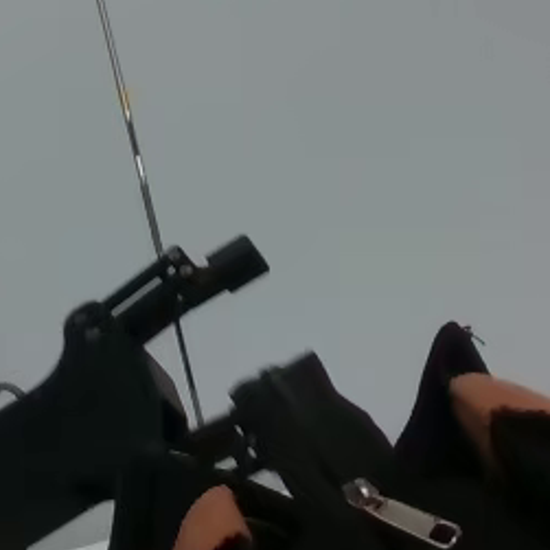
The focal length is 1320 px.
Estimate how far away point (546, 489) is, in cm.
34.4
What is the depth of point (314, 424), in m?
0.380
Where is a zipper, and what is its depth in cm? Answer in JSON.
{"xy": [402, 513], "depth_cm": 35.1}
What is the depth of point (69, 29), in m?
0.823
